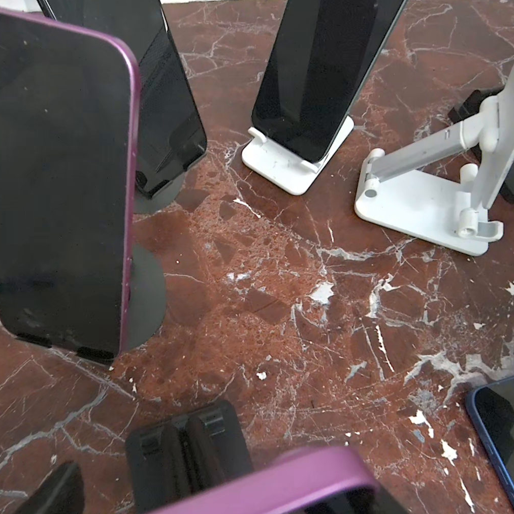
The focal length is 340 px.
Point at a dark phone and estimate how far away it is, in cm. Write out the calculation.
Position in the image: (340, 18)
Edge pixels: (278, 29), (368, 76)
Apparent span = √((368 − 278)² + (76 − 29)²) = 102 px
True span ≈ 7.0 cm
Depth = focal length × true span ÷ apparent span = 340 × 7.0 ÷ 102 = 23.3 cm
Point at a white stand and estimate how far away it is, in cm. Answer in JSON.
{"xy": [421, 204], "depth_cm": 29.1}
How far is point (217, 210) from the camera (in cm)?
28.6
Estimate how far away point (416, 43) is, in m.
0.402
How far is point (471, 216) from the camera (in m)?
0.262
